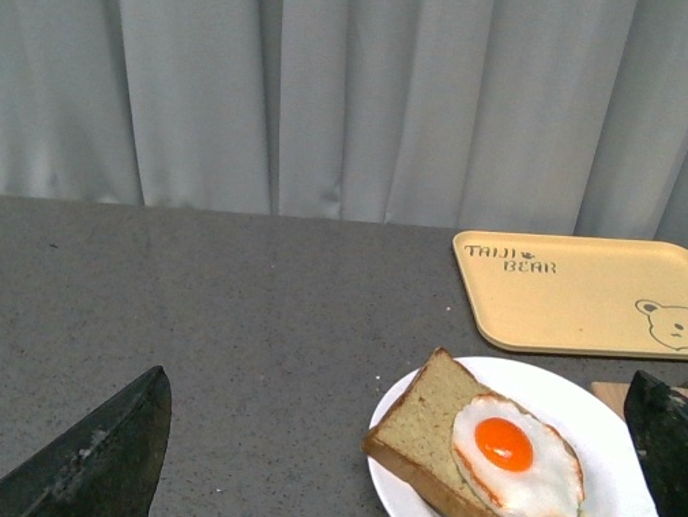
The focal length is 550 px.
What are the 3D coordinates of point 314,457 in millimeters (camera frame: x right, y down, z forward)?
(-22, 148, 399)

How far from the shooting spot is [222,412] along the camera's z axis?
432 mm

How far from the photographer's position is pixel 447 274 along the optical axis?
645 millimetres

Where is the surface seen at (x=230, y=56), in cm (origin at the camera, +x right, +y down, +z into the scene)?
(-13.1, -23.2, 63.8)

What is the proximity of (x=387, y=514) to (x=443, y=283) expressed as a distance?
31.8 cm

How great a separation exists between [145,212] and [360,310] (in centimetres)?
35.7

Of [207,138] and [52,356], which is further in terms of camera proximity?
[207,138]

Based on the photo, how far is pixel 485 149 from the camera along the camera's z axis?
685 millimetres

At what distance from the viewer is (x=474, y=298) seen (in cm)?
59.1

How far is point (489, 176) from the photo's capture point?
0.704m

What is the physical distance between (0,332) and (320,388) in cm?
30.8

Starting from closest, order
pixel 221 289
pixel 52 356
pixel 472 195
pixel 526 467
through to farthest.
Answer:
pixel 526 467, pixel 52 356, pixel 221 289, pixel 472 195

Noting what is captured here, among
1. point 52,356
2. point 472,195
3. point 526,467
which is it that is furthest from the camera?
point 472,195

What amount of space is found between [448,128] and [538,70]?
0.118 meters

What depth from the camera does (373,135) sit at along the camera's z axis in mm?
687

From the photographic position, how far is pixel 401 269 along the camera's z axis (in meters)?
0.648

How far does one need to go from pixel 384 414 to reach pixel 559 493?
126 mm

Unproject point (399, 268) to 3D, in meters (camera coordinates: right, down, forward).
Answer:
(0.067, 0.012, 0.651)

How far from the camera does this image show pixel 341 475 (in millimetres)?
385

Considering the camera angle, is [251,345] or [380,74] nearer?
[251,345]

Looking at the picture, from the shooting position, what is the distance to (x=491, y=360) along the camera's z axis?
45.9 centimetres

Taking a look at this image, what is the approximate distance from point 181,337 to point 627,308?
479mm

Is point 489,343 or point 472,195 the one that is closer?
point 489,343
